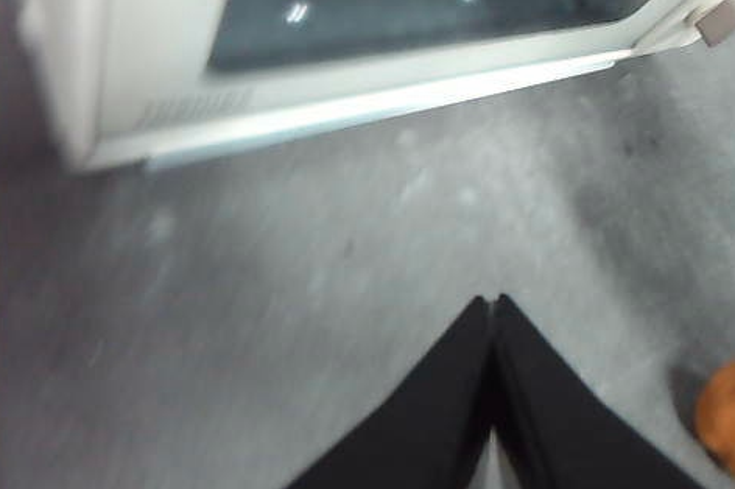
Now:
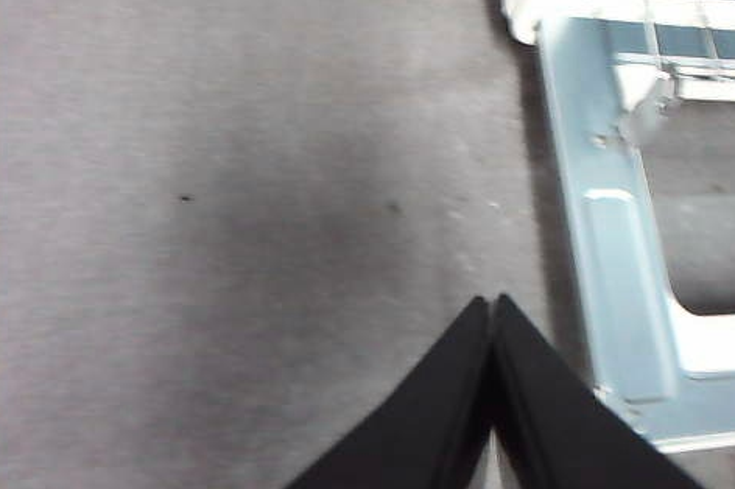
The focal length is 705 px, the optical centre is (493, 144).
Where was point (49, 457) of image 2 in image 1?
out of view
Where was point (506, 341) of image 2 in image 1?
on the gripper
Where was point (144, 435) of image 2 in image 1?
out of view
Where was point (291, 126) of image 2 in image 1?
out of view
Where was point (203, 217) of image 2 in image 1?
out of view
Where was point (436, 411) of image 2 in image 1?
on the gripper
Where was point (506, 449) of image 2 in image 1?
on the gripper
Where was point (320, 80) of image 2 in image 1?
out of view
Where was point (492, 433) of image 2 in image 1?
on the gripper
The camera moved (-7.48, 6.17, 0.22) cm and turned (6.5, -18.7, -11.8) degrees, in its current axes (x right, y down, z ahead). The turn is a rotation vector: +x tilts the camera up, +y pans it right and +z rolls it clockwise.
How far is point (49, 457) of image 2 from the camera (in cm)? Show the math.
In image 1: out of view, so can't triangulate
Depth ≈ 20.8 cm
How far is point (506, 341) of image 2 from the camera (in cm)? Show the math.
In image 1: it moves with the camera, so can't triangulate
Depth ≈ 10.1 cm
